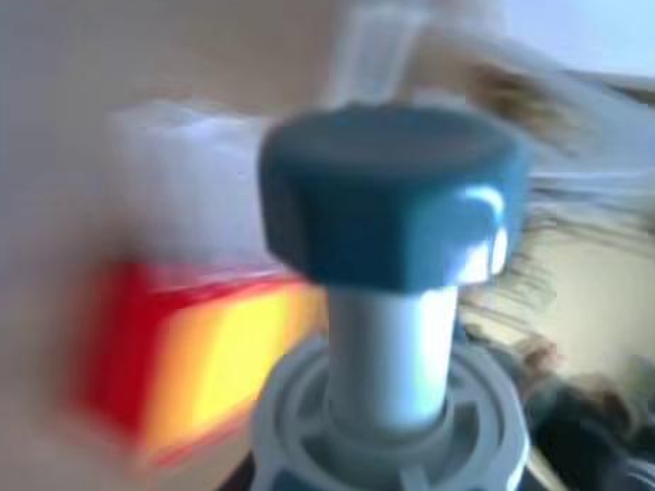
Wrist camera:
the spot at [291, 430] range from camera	7.8 cm
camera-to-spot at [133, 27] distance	20.7 cm
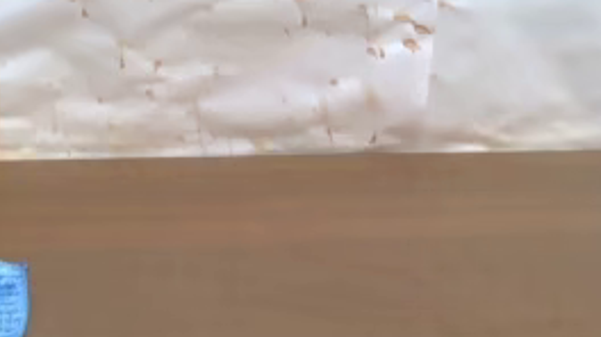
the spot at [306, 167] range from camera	62.2 cm
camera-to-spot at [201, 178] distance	58.8 cm
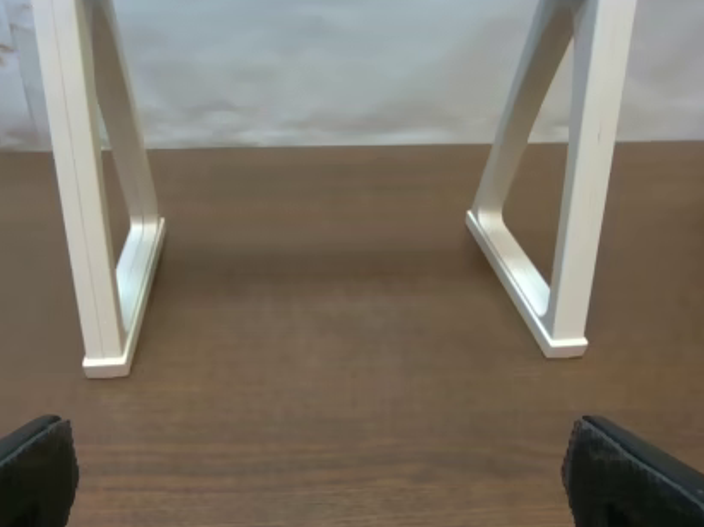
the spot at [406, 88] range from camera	61.0 cm
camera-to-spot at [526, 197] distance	54.8 cm
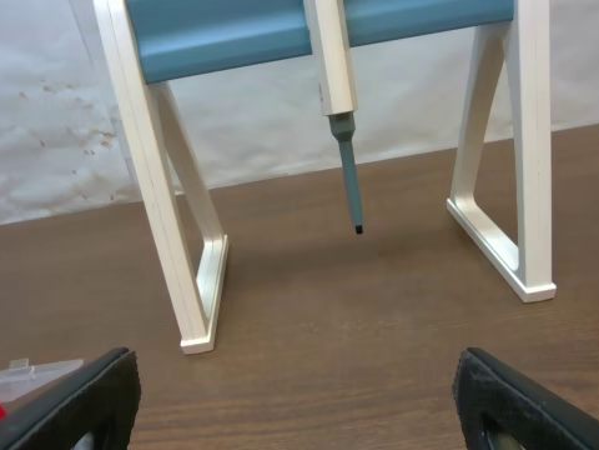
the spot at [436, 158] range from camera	60.5 cm
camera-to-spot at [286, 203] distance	55.7 cm
